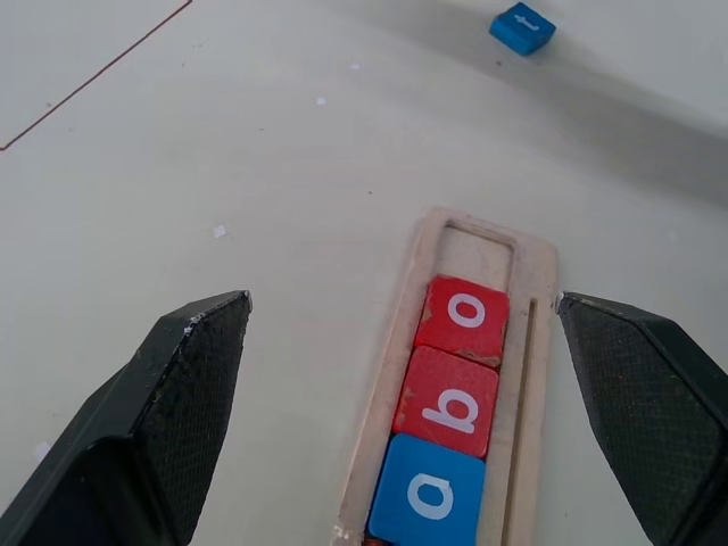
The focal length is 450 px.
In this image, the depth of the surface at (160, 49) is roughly 0.224m.
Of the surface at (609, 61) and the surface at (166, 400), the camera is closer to the surface at (166, 400).
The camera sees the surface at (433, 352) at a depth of 0.157m.
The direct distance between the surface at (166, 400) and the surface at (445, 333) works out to 0.112m.
